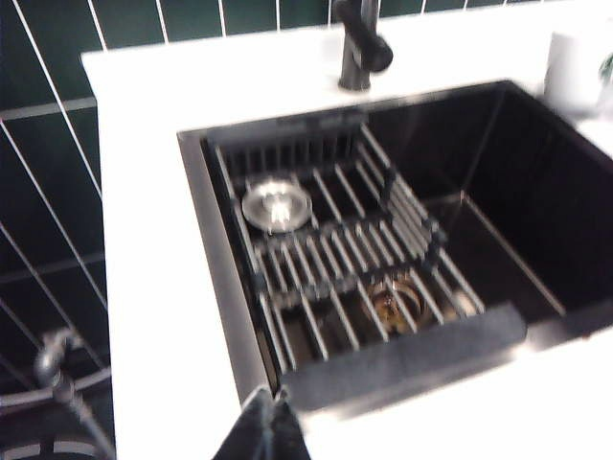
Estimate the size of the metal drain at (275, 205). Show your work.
True size ≈ 8.9 cm
Edge pixels: (247, 190), (306, 222)
Size in pixels = √((306 − 247)² + (222 − 190)²) = 67 px
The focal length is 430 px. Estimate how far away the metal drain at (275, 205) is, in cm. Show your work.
Distance = focal length × true size ÷ size in pixels = 430 × 8.9 ÷ 67 = 57.1 cm
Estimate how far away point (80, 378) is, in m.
1.031
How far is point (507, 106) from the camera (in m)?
0.649
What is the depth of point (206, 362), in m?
0.339
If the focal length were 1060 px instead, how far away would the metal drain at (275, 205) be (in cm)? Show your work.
Distance = focal length × true size ÷ size in pixels = 1060 × 8.9 ÷ 67 = 140.8 cm
